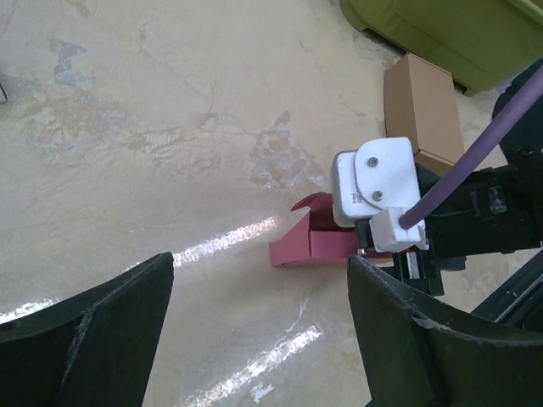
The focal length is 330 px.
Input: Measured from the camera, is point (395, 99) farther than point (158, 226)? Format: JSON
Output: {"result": true}
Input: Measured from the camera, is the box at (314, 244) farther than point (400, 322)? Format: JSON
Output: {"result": true}
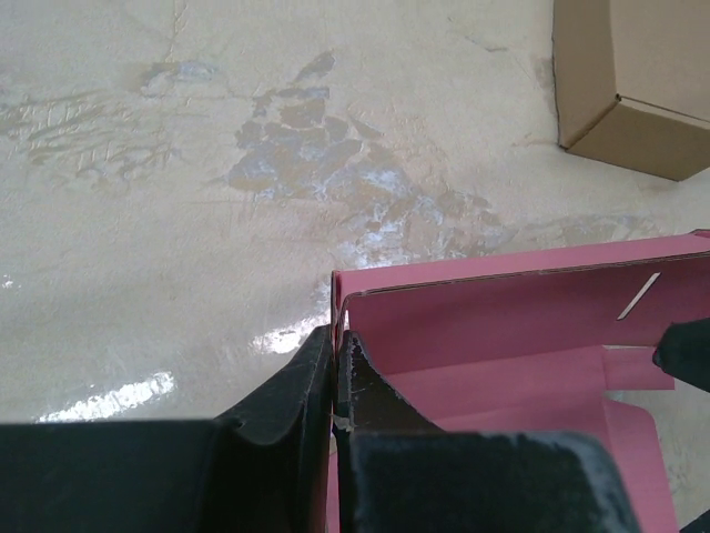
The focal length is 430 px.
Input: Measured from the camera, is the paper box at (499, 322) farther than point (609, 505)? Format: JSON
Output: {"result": true}
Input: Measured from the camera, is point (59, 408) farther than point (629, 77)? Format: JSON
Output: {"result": false}
